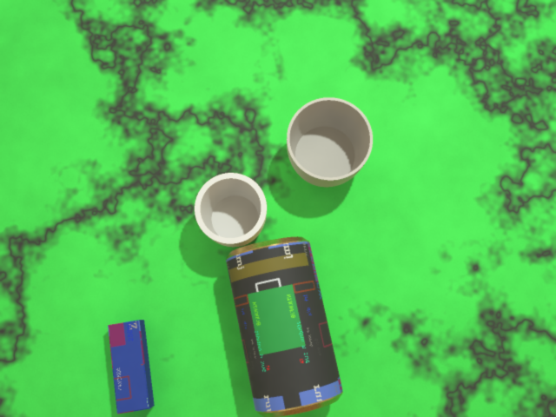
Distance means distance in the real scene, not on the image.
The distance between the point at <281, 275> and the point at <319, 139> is 5.4 inches.
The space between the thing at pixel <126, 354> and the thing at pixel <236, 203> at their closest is 3.3 inches.
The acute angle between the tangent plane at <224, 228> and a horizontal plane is 0 deg.
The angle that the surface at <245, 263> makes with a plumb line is 56 deg.
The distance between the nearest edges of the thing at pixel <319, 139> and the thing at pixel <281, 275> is 1.7 inches.
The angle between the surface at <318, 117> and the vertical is 10 deg.
